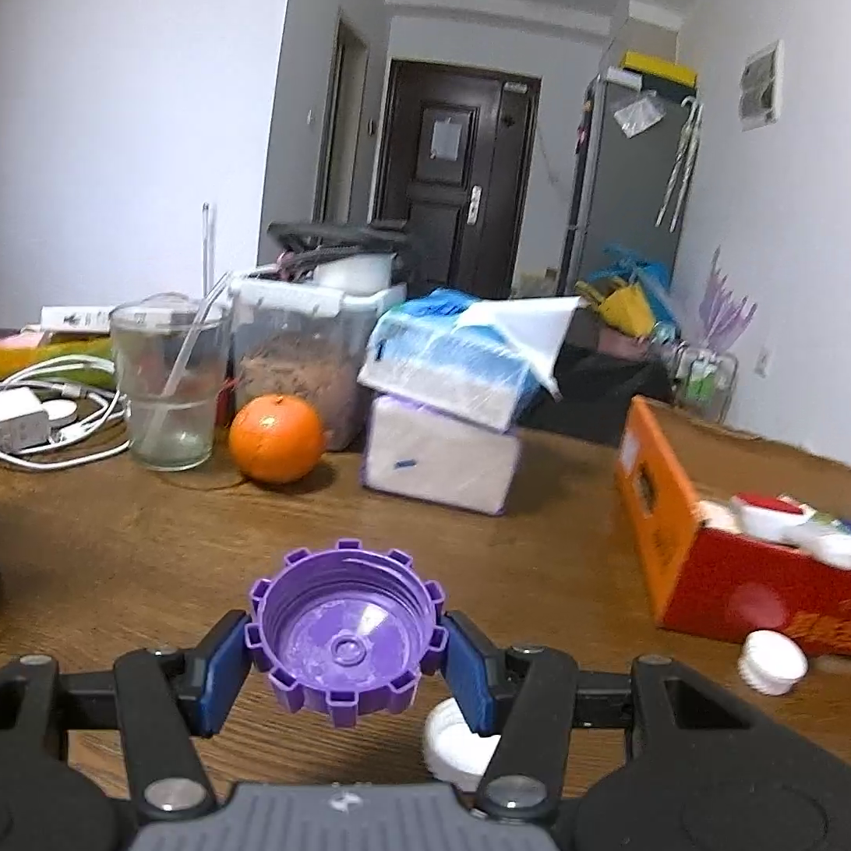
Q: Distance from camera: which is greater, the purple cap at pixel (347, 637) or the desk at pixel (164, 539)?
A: The desk.
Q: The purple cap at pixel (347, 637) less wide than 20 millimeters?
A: Nope.
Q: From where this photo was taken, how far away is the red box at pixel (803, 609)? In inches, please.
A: Approx. 10.2 inches.
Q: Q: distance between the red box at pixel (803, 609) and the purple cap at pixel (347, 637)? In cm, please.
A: Approx. 29.2 centimeters.
